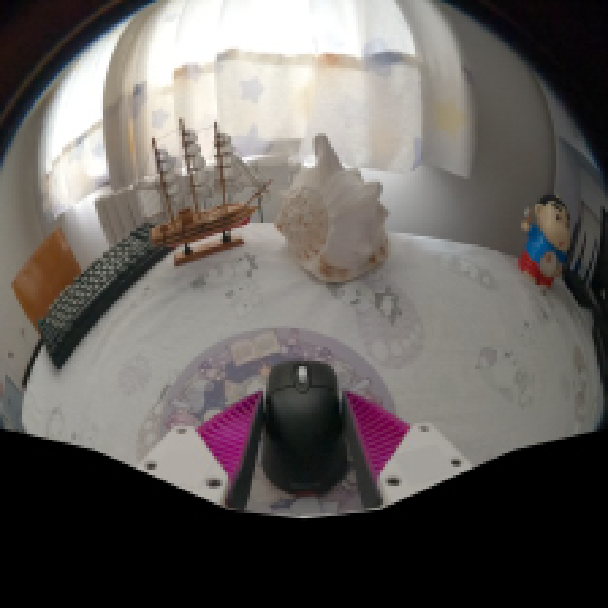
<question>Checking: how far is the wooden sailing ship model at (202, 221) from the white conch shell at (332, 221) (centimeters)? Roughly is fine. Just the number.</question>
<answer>21</answer>
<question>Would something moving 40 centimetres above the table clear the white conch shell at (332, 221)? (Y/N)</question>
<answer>Y</answer>
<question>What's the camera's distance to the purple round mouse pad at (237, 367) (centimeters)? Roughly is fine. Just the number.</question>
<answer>23</answer>
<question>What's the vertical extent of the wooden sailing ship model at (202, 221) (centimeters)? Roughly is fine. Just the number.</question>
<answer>19</answer>
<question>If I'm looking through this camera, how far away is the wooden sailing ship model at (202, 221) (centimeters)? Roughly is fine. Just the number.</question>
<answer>34</answer>
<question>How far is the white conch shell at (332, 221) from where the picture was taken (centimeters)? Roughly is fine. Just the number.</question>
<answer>30</answer>
